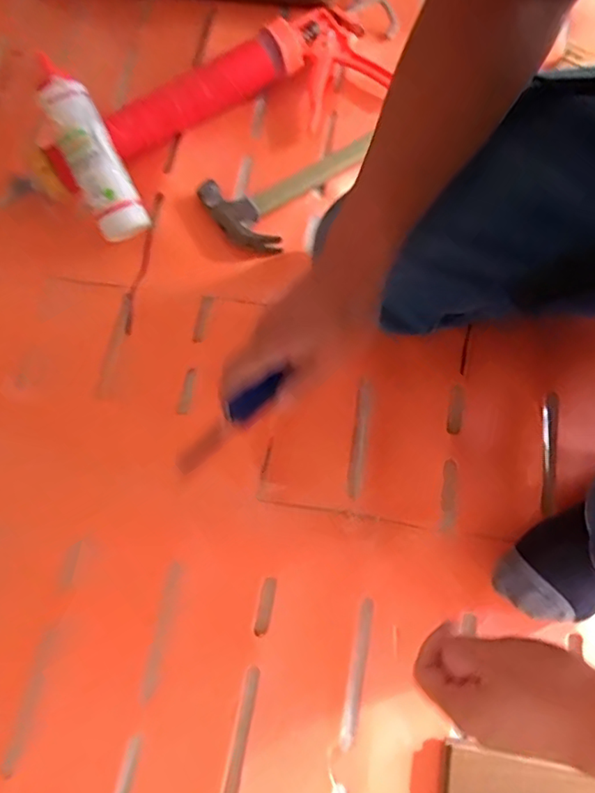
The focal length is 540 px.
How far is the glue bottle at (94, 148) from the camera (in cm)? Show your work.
Edges: (40, 54), (130, 238)
Actual span ≈ 23.3 cm
Span in pixels = √((130 - 40)² + (238 - 54)²) = 205 px
Depth = focal length · actual span / span in pixels = 540 · 23.3 / 205 = 61.4 cm
